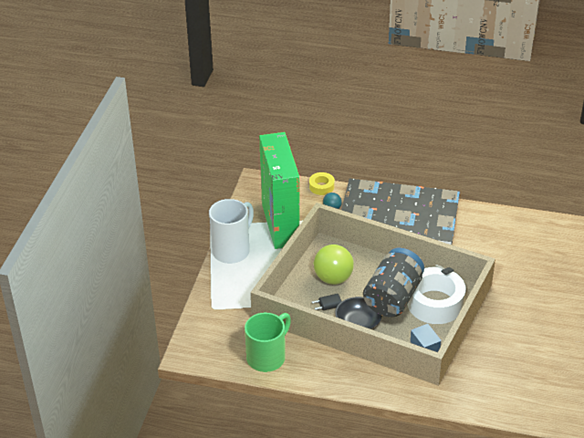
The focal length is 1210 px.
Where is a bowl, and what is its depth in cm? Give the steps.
Pixel: (358, 312)
Edges: (339, 303), (381, 318)
Size in pixels = √((381 − 339)² + (318 − 303)²) = 45 px
Actual size ≈ 8.8 cm
Depth = focal length × actual size ÷ size in pixels = 1210 × 8.8 ÷ 45 = 236.6 cm
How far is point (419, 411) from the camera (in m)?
2.240
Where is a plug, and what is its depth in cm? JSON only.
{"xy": [328, 302], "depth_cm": 242.2}
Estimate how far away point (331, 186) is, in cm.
270.1
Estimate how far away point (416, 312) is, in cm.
240.4
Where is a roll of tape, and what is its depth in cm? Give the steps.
Pixel: (321, 179)
Edges: (309, 183), (334, 183)
Size in pixels = 334 − 309 = 25 px
Actual size ≈ 5.5 cm
Depth = focal length × actual size ÷ size in pixels = 1210 × 5.5 ÷ 25 = 266.2 cm
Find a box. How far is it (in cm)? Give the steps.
Pixel: (279, 187)
Edges: (278, 133), (282, 247)
Size in pixels = √((282 − 278)² + (247 − 133)²) = 114 px
Actual size ≈ 24.2 cm
Depth = focal length × actual size ÷ size in pixels = 1210 × 24.2 ÷ 114 = 256.9 cm
